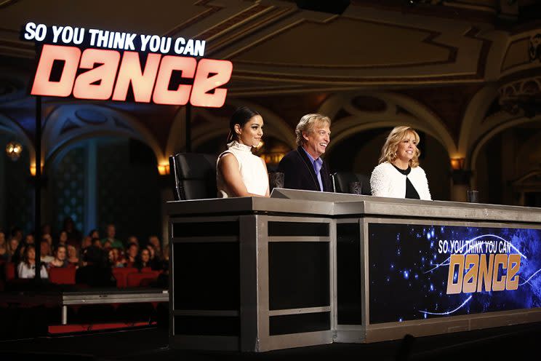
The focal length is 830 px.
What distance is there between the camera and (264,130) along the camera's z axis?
14.8 metres

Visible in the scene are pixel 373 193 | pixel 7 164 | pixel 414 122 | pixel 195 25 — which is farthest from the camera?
pixel 7 164

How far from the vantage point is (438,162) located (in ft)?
53.6

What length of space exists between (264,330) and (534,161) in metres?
13.7

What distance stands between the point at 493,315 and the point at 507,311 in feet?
0.58

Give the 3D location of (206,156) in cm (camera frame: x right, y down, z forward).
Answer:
(-34, -13, 439)

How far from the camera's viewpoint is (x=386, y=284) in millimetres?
3918

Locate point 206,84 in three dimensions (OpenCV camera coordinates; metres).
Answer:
(-0.73, -1.10, 9.45)

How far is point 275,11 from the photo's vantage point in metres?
11.7

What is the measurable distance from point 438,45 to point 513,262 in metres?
8.37

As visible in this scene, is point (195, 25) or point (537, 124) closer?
point (195, 25)

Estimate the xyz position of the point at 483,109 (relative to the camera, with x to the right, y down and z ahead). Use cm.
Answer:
(363, -121, 1409)

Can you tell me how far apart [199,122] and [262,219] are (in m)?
11.8

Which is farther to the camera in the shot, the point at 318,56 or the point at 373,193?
the point at 318,56

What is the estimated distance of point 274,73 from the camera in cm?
1363

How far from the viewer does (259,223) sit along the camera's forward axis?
3.53 m

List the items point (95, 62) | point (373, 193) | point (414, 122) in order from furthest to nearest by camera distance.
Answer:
point (414, 122) > point (95, 62) > point (373, 193)

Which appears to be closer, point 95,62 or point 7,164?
point 95,62

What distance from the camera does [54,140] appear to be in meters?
15.5

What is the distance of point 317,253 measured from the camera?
12.5ft

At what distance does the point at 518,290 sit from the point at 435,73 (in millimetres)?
9035

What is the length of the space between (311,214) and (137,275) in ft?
17.5

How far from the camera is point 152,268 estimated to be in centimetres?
1007
